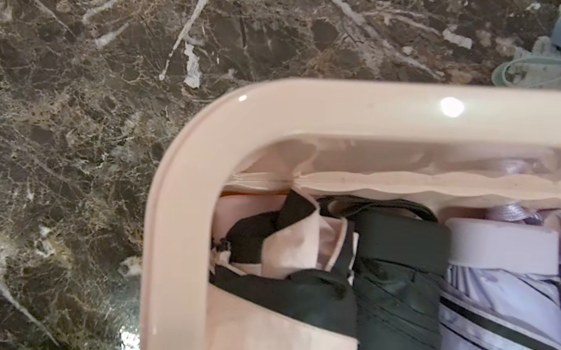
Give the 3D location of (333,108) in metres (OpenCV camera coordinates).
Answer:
(0.010, -0.014, 0.095)

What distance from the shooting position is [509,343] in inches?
7.63

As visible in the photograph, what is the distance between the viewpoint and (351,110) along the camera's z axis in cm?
9.7

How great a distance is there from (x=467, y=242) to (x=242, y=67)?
0.456ft

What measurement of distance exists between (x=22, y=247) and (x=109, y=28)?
13.2 cm

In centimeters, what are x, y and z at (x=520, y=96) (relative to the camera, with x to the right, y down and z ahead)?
(5.3, -1.7, 11.2)

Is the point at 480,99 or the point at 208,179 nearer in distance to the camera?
the point at 208,179

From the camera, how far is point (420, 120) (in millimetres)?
103

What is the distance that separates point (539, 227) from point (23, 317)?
0.254m

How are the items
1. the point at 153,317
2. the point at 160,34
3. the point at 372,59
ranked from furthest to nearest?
1. the point at 372,59
2. the point at 160,34
3. the point at 153,317

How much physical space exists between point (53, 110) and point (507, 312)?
9.39 inches

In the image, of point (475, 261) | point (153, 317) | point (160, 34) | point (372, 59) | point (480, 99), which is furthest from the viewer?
point (372, 59)

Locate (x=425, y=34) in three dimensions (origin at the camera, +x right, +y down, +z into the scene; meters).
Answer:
(0.082, -0.079, 0.273)

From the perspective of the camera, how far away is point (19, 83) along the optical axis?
20.5 cm

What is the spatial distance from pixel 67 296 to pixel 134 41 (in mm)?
147

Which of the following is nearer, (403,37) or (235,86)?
(235,86)

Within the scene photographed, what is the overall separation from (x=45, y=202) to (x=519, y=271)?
231 millimetres

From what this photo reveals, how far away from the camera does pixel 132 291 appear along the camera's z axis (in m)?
0.219

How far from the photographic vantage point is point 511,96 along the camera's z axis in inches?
4.37

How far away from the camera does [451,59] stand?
0.276m

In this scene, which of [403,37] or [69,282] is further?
[403,37]

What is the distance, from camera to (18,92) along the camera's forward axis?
0.204m

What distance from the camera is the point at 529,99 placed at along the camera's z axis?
0.113m
